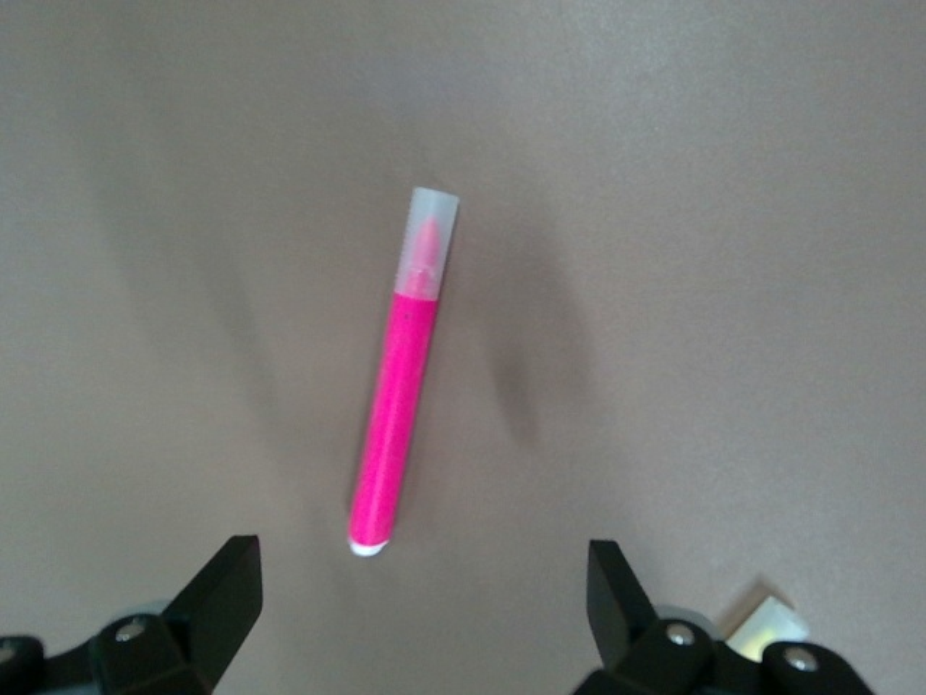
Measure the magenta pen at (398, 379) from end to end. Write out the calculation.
Physical span ≈ 13.1 cm
Edge pixels: (363, 554), (437, 191)
Apparent span = √((437 - 363)² + (554 - 191)²) = 370 px
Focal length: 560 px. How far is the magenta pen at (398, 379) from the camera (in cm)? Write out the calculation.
Distance = focal length · physical span / apparent span = 560 · 13.1 / 370 = 19.8 cm
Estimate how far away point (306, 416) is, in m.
0.21
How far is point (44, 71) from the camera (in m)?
0.20
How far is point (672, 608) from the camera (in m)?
0.20
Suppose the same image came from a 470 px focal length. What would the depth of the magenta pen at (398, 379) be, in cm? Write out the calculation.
Distance = focal length · physical span / apparent span = 470 · 13.1 / 370 = 16.6 cm
